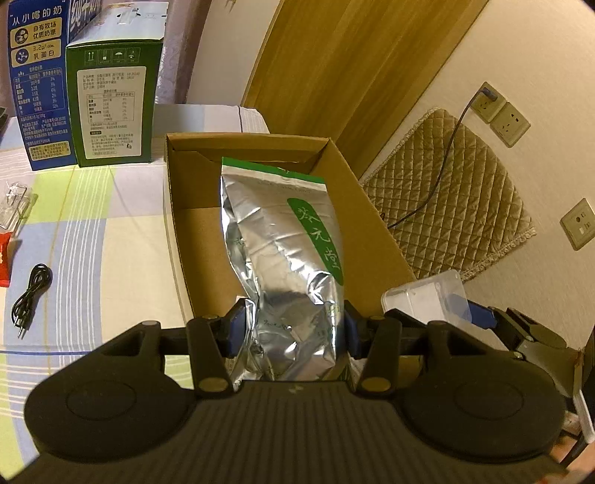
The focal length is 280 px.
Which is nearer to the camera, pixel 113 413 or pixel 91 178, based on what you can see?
pixel 113 413

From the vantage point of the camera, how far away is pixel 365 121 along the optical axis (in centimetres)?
72.9

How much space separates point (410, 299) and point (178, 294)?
0.248 m

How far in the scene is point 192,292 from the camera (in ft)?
1.005

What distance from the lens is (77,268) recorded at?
259 millimetres

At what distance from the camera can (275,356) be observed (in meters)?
0.123

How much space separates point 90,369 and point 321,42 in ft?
2.024

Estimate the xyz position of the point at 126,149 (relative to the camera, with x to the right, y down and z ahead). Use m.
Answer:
(-0.251, -0.132, 0.344)

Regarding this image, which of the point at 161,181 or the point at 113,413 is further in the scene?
the point at 161,181

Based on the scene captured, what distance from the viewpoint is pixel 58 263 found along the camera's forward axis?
250 mm

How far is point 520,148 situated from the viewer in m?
0.474

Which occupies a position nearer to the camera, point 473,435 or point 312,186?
point 473,435

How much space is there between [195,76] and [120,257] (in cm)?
110.0

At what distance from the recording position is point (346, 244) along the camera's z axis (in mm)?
357

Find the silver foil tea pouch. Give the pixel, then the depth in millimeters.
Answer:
(286, 253), 134 millimeters

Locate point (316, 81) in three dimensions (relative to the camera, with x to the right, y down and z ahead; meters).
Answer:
(0.049, -0.356, 0.560)

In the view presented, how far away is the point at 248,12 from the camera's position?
49.8cm

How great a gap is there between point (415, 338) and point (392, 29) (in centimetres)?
66.8
